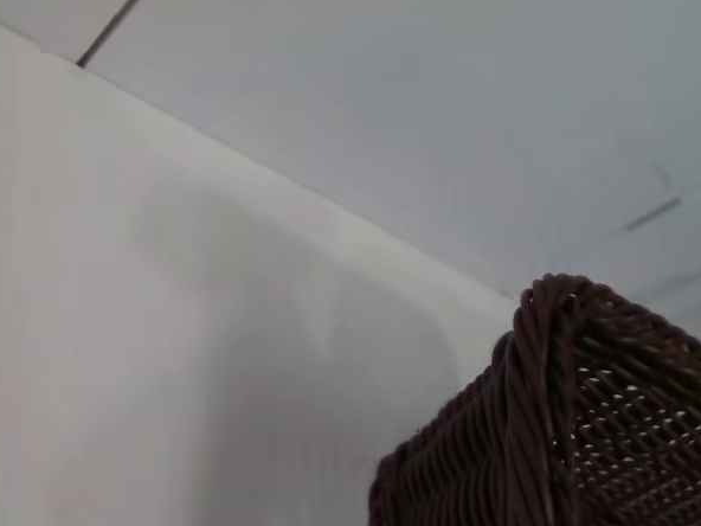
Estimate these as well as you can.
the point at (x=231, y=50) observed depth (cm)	42.1
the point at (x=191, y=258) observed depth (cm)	39.5
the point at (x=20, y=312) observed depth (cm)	30.9
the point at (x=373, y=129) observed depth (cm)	48.1
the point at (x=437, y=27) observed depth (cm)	42.0
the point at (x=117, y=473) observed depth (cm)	30.2
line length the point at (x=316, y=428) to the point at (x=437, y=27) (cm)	23.8
